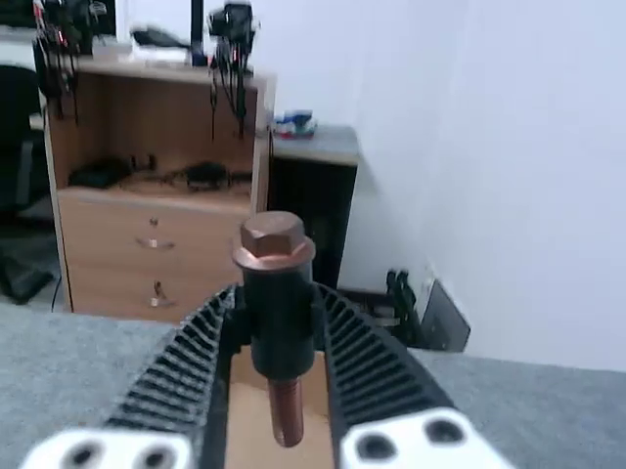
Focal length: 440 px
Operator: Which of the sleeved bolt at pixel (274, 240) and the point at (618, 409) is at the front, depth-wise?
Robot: the sleeved bolt at pixel (274, 240)
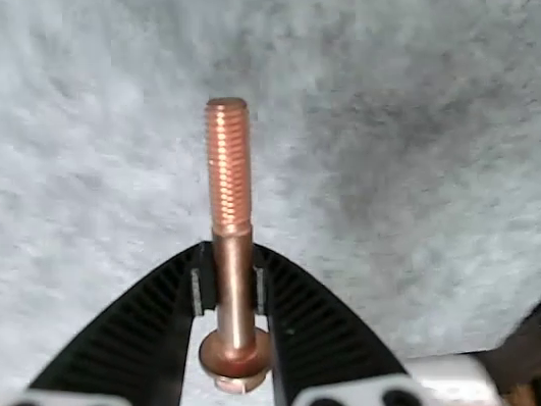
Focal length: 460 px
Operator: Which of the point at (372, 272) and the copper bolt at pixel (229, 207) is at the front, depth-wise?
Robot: the copper bolt at pixel (229, 207)
